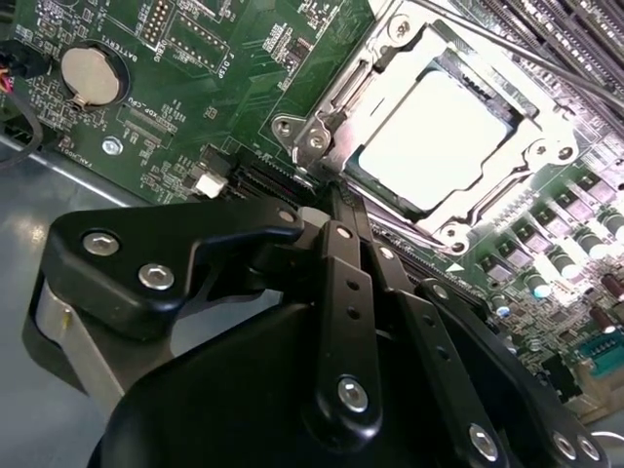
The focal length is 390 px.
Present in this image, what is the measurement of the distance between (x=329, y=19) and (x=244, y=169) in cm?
5.9

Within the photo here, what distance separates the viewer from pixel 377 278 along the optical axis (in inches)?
4.45

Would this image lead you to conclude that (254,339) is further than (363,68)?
No

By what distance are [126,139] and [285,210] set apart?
0.264ft

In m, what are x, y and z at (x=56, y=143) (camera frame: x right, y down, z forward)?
(-0.102, -0.035, 0.153)

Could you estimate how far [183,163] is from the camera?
159 mm

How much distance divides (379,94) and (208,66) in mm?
62

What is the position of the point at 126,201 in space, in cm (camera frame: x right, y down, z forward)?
(-7.9, -1.3, 16.4)

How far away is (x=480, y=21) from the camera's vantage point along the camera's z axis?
0.12 m

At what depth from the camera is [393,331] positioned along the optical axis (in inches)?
3.80

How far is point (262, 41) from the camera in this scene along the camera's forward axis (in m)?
0.13

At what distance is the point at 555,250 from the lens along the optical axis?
0.576 feet

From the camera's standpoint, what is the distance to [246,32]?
0.429 feet

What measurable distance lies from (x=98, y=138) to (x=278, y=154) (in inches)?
2.85

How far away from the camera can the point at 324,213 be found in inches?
5.55

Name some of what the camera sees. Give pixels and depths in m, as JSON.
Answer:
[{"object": "cpu", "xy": [438, 146], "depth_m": 0.142}, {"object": "motherboard socket", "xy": [322, 117], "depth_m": 0.141}]

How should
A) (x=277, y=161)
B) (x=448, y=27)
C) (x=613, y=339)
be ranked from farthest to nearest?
(x=613, y=339), (x=277, y=161), (x=448, y=27)

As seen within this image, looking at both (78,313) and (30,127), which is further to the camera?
(30,127)
